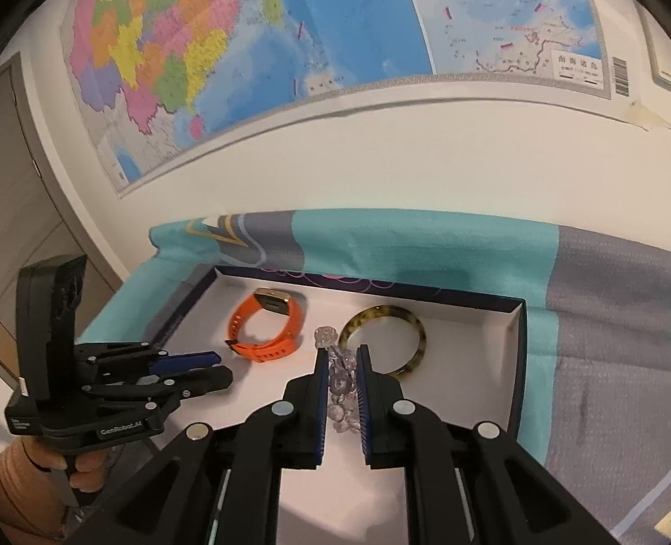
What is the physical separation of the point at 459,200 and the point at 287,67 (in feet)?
0.612

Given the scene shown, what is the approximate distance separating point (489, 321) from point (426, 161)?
0.131 metres

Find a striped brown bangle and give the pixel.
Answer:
[383,337]

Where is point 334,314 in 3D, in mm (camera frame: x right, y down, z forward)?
(-1, 33, 218)

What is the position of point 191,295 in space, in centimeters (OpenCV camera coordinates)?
(-15.6, 2.3, 26.7)

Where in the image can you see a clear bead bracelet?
(341, 391)

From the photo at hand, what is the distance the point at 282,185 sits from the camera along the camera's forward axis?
11.26 inches

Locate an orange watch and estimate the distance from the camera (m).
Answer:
(267, 328), 0.232 m

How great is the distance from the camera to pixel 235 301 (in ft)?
0.889

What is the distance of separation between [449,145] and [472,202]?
0.165 ft

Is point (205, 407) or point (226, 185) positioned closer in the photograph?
point (205, 407)

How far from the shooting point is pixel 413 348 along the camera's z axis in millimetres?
176

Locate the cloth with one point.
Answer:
[608,359]

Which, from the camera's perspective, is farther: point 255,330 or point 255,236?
point 255,236

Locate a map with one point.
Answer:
(294, 45)

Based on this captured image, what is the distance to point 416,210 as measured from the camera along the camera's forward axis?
0.228 m

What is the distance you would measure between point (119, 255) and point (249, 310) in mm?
1254

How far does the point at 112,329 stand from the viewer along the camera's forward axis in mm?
327

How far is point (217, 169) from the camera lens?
31.7cm

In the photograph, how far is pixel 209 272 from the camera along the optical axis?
285 mm

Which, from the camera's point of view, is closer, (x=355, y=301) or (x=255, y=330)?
(x=355, y=301)

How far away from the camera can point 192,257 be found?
418 mm
